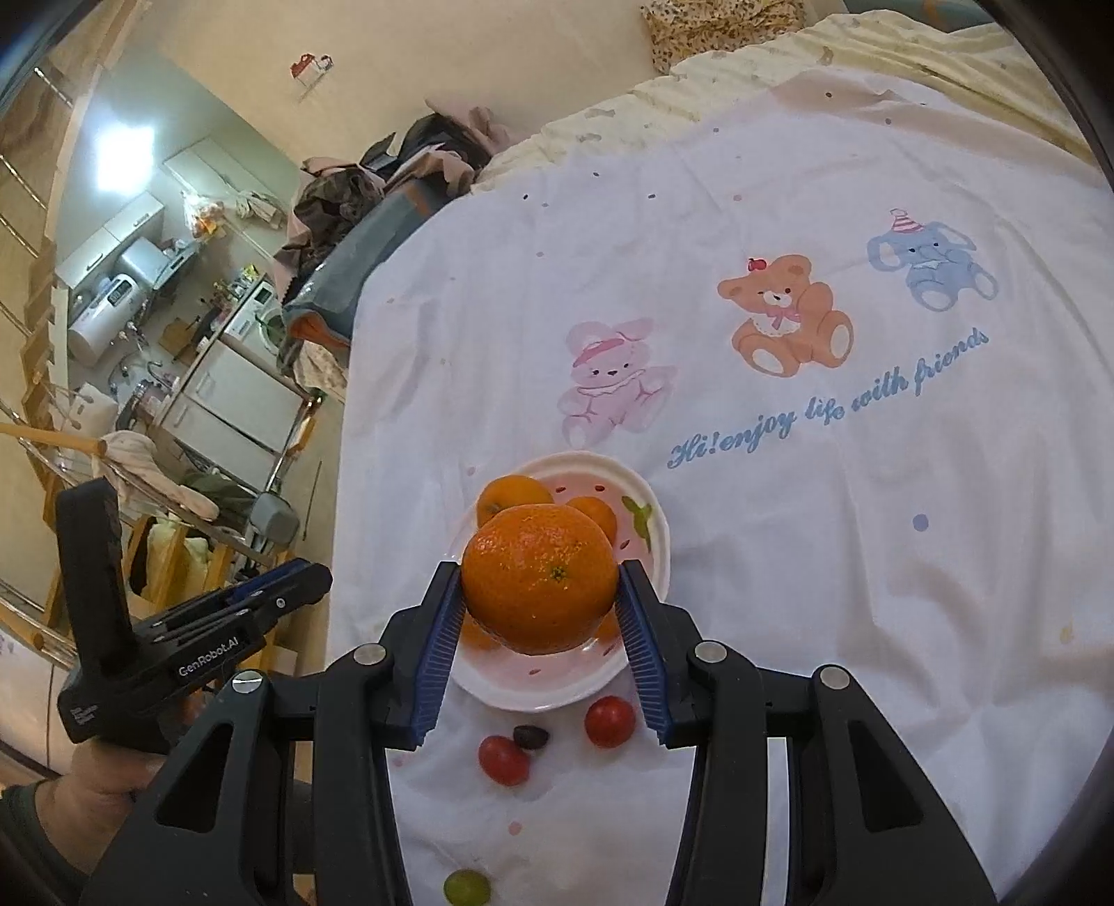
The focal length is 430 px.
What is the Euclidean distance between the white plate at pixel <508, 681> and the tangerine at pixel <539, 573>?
~21.2 centimetres.
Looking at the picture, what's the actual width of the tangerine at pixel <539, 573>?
~4.1 centimetres.
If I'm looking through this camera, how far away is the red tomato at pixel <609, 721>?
~21.3 centimetres.
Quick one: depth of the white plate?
~27.4 centimetres.
